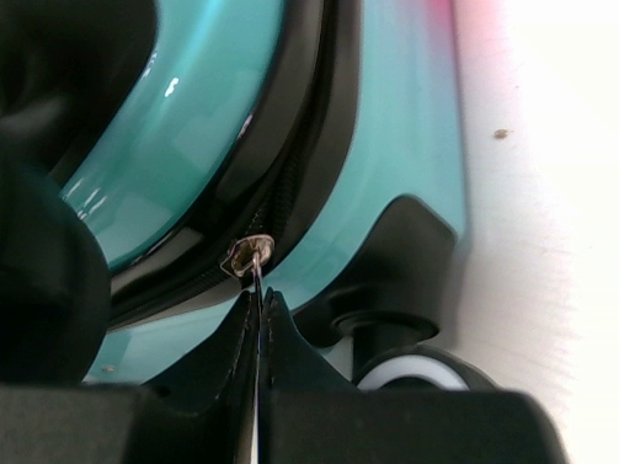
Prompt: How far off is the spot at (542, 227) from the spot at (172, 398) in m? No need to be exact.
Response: Estimated: 0.17 m.

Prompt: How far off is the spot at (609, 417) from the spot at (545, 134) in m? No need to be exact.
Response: Estimated: 0.12 m.

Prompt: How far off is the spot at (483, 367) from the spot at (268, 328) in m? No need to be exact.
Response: Estimated: 0.12 m.

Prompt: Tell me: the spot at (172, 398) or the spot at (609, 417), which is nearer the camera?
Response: The spot at (172, 398) is in front.

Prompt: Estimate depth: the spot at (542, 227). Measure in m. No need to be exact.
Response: It's 0.20 m away.

